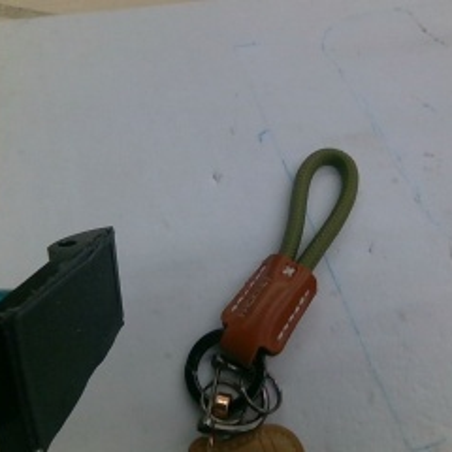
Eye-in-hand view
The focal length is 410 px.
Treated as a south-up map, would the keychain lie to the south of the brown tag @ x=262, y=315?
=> No
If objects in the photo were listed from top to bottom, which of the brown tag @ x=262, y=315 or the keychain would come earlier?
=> The brown tag
